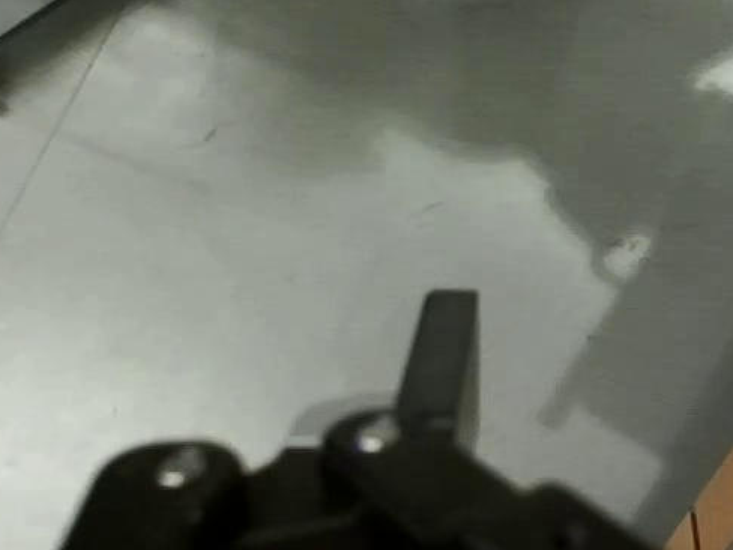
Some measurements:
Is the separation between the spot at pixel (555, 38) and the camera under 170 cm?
Yes.
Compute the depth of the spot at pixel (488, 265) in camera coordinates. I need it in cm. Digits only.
104.4
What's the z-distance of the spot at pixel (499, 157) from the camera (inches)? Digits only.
40.2
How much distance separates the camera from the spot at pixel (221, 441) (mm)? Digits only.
1142
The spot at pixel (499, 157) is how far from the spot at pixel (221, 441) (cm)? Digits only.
39.6
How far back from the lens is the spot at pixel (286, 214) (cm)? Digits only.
108.2
